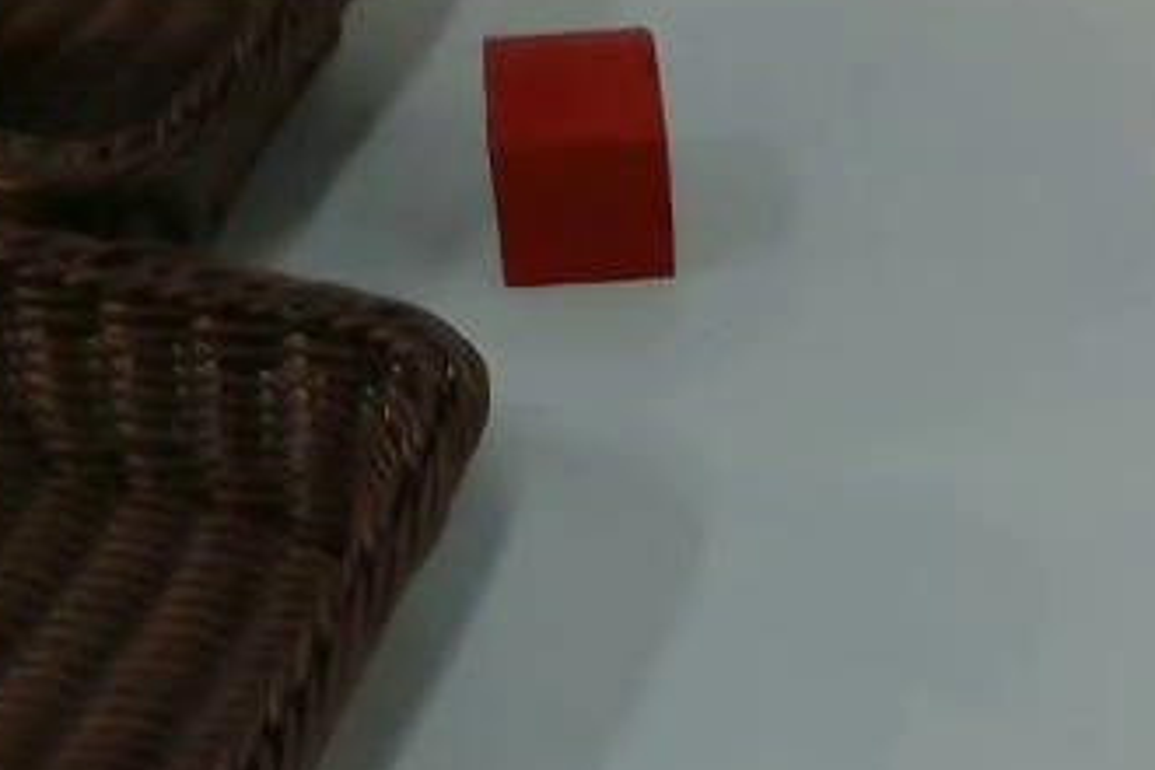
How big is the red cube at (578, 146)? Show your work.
Real size: about 6.6 cm
Edge pixels: (571, 37), (587, 281)
Size in the image = sqrt((587 - 571)^2 + (281 - 37)^2) = 245 px
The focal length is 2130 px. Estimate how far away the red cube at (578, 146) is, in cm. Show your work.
Distance = focal length * real size / size in the image = 2130 * 6.6 / 245 = 57.4 cm
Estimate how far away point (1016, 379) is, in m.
0.573
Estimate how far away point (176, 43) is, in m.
0.652
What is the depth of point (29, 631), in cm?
50.5
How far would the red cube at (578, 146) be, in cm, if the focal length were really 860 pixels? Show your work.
Distance = focal length * real size / size in the image = 860 * 6.6 / 245 = 23.2 cm
